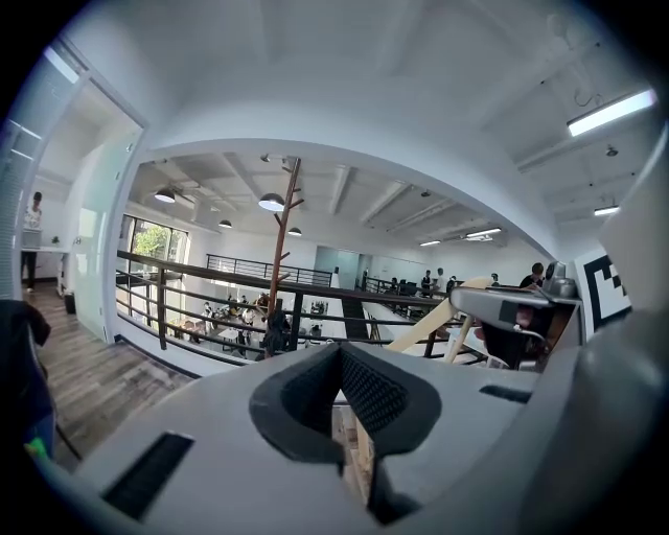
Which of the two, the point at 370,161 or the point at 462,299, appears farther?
the point at 370,161

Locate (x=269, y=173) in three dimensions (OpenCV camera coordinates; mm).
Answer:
(-1973, -2713, 4082)

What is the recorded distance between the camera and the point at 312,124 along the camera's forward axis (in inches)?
46.26

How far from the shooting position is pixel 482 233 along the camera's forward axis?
4.027 m

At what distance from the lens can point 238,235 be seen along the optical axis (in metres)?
6.268

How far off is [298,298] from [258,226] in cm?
616.2

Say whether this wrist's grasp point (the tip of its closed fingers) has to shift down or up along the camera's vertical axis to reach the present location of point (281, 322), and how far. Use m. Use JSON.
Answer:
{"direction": "down", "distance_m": 0.242}

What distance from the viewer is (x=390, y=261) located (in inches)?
271.74

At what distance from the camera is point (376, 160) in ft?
4.217

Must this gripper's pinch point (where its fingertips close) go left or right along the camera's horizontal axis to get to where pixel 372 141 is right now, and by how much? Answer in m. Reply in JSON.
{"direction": "right", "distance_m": 0.336}

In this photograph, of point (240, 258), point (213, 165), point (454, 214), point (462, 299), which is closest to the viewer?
point (462, 299)

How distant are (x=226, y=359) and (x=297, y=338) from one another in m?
0.748

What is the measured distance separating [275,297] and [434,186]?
1877mm

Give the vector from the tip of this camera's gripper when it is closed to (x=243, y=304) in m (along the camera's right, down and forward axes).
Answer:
(-0.768, 0.267, 1.055)

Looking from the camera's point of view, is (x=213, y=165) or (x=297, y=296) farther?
(x=213, y=165)

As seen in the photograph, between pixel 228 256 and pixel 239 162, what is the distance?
4294mm

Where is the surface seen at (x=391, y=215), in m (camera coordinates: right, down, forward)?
(2.206, -1.989, 5.945)

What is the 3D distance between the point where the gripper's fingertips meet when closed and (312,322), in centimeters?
696.1

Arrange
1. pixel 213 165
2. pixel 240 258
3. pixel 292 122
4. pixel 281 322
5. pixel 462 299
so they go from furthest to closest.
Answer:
pixel 240 258, pixel 213 165, pixel 292 122, pixel 281 322, pixel 462 299

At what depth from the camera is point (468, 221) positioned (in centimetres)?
464.5

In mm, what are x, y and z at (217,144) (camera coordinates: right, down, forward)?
(-1168, -1199, 1112)

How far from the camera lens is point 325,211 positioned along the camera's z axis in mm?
6532

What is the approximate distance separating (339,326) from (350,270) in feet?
11.502

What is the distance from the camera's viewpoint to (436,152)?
134.3 cm

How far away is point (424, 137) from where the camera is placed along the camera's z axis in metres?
1.325

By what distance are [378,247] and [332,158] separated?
5867 mm

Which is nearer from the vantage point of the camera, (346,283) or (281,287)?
(281,287)
